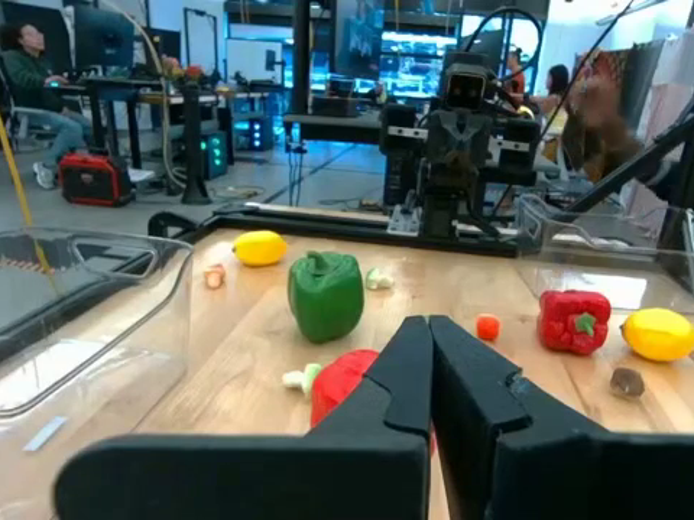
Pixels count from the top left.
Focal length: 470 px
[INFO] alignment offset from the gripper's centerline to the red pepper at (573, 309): 18.0cm right, 14.7cm down
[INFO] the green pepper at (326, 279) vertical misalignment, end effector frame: 10.8cm down
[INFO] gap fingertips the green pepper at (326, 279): 33.6cm
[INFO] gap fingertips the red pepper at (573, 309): 40.2cm
